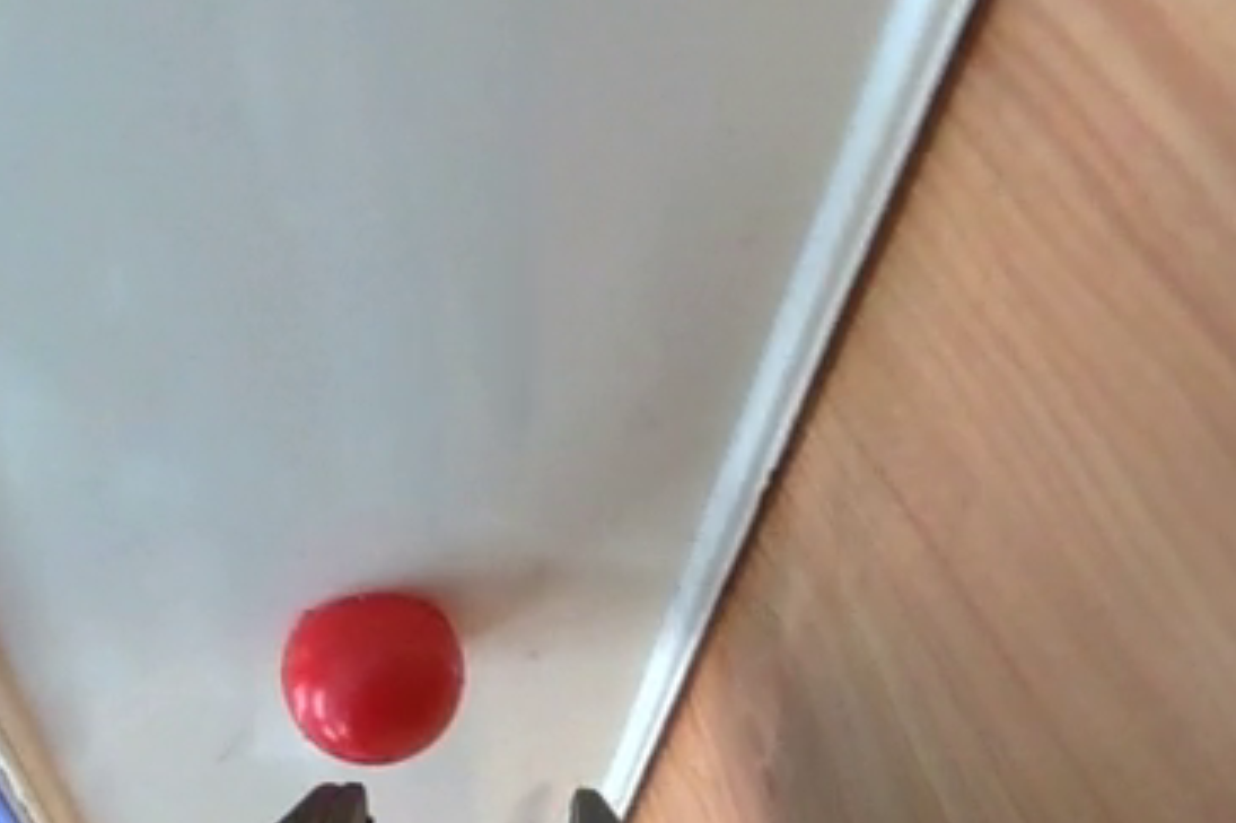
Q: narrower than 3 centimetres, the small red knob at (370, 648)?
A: yes
